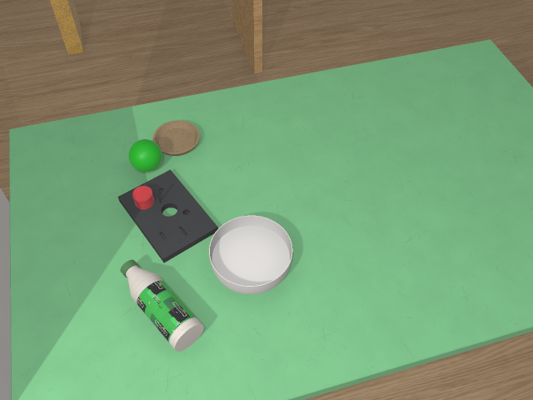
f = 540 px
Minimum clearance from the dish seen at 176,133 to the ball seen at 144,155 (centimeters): 1 cm
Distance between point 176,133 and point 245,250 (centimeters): 34 cm
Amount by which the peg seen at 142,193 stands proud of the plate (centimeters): 3 cm
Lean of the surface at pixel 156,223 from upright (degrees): 90°
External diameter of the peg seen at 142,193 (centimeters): 4 cm
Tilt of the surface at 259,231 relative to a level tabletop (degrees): 1°
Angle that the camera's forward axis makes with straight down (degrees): 37°
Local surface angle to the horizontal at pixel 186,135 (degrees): 1°
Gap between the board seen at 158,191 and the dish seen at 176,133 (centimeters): 4 cm
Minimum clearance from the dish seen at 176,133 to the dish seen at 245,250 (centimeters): 21 cm
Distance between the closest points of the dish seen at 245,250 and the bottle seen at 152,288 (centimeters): 8 cm
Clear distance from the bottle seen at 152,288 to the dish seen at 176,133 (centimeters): 27 cm
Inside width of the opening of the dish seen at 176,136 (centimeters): 9 cm
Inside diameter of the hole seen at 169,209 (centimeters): 3 cm
